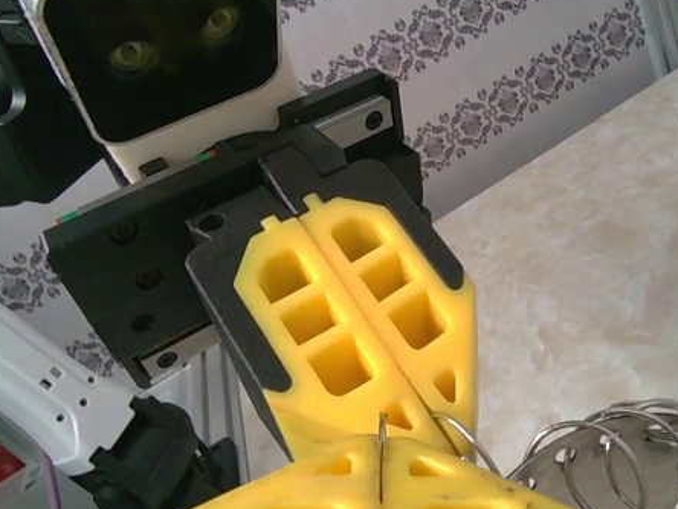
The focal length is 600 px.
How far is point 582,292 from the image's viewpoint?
21.62 inches

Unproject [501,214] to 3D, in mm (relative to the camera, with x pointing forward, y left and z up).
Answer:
(720, -198, 48)

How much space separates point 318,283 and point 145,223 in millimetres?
44

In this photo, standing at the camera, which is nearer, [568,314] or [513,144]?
[568,314]

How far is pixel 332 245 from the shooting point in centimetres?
13.2

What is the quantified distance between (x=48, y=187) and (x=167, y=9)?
150 millimetres

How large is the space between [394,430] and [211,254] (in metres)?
0.05

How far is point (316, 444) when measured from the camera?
117 mm

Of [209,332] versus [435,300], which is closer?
[435,300]

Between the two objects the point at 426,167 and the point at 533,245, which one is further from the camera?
the point at 426,167

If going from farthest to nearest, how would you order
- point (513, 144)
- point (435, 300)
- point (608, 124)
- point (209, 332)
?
point (513, 144) > point (608, 124) > point (209, 332) > point (435, 300)

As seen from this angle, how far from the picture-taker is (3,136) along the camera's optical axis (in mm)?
218

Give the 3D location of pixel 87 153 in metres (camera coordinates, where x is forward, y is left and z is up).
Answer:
(0.244, 0.099, 0.040)

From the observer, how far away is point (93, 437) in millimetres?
456

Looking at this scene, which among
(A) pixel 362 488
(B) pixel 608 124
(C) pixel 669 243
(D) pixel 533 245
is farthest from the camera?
(B) pixel 608 124

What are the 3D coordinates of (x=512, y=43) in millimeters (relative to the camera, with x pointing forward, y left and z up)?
(766, -227, 276)

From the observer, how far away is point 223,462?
24.19 inches

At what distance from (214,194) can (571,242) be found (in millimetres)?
540

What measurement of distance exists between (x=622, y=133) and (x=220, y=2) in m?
0.72

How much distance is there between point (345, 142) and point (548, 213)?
55.5cm

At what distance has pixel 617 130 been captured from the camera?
73.4 cm

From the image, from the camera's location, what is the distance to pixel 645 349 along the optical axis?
1.523ft

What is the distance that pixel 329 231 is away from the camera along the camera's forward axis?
0.439ft
